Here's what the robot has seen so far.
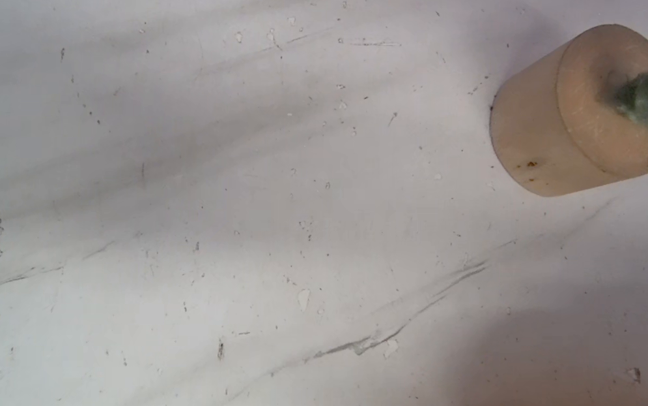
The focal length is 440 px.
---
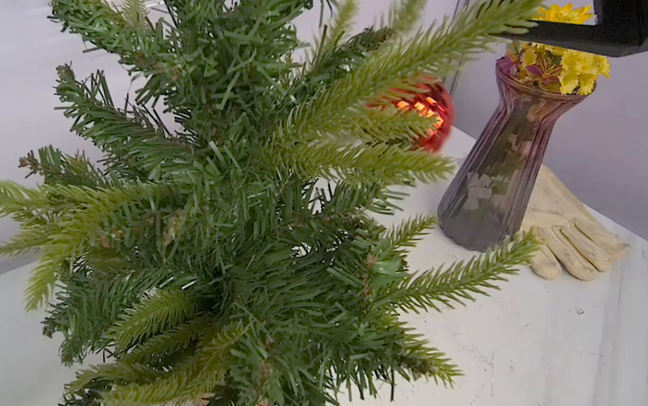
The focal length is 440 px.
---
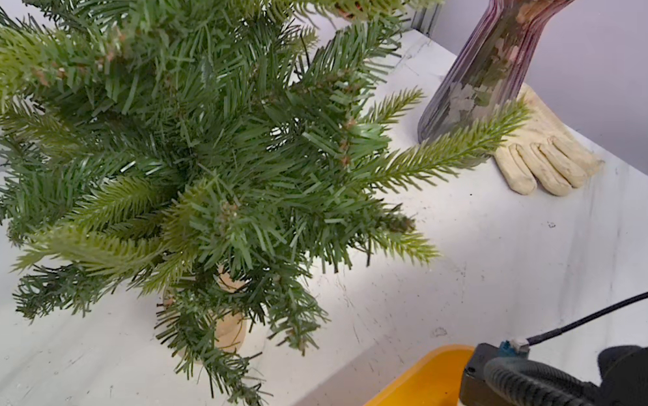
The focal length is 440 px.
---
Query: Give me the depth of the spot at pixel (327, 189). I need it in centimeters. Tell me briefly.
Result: I'd say 19.9 centimetres.
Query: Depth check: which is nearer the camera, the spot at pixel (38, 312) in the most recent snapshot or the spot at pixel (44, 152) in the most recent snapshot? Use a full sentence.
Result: The spot at pixel (38, 312) in the most recent snapshot is closer to the camera.
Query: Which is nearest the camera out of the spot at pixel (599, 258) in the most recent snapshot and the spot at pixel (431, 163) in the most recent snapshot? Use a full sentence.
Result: The spot at pixel (431, 163) in the most recent snapshot sits closer.
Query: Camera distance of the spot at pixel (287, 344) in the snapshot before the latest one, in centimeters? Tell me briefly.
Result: It's roughly 19.3 centimetres from the lens.
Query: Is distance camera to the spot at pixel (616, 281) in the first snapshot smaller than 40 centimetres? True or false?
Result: true
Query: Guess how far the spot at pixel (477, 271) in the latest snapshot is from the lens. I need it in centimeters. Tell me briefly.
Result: Estimated at 51.5 centimetres.
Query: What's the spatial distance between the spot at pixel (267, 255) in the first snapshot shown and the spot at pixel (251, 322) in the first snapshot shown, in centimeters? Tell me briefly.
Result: Around 3.5 centimetres, point to point.
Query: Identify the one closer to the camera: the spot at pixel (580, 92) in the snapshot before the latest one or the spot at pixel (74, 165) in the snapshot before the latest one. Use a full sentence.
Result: The nearer one is the spot at pixel (74, 165) in the snapshot before the latest one.
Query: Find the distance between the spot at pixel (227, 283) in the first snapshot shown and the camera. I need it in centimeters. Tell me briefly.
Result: About 22.8 centimetres from the camera.
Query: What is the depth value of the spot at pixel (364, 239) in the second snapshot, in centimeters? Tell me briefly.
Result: It's about 21.5 centimetres away.
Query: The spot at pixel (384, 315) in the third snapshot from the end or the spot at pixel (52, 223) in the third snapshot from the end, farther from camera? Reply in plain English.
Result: the spot at pixel (384, 315) in the third snapshot from the end
